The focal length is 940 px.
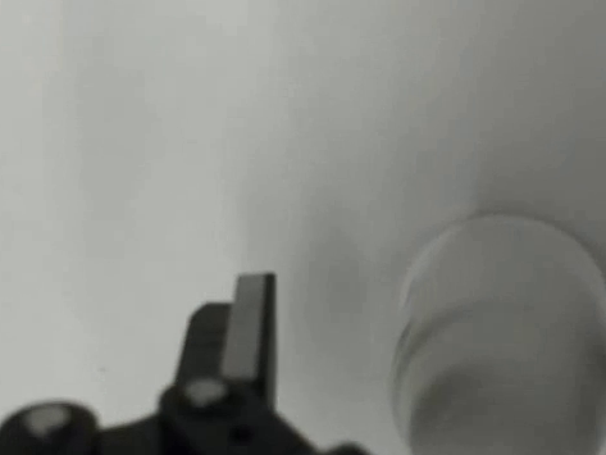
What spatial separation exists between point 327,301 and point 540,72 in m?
0.07

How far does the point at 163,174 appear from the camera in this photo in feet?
0.73

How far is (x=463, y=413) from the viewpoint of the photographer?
0.440 ft

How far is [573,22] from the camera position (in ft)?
0.63

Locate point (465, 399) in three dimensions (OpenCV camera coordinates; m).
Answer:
(0.023, 0.024, 0.134)

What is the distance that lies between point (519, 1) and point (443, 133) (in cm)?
3.2

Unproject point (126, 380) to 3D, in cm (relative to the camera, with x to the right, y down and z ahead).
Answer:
(-4.4, 3.8, 23.8)

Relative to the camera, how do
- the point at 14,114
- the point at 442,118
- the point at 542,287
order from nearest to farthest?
the point at 542,287, the point at 442,118, the point at 14,114

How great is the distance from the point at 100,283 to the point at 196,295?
2.5 centimetres

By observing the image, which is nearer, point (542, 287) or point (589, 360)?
point (589, 360)

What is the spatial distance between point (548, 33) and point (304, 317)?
85 millimetres

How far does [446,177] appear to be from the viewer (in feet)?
0.68

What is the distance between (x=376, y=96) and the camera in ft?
0.68

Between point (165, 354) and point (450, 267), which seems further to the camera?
point (165, 354)

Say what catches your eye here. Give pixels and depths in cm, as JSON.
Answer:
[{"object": "salt shaker", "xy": [507, 378], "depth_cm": 13.4}]

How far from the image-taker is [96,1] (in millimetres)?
214

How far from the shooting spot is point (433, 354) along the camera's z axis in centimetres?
14.3

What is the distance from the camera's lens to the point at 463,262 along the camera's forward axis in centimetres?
18.2
